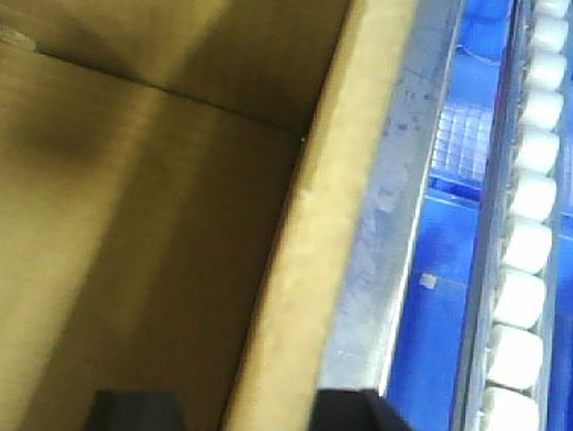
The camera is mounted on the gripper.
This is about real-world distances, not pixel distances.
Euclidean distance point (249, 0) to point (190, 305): 11.5 cm.
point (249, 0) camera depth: 26.4 cm.
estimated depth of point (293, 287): 9.4 cm.
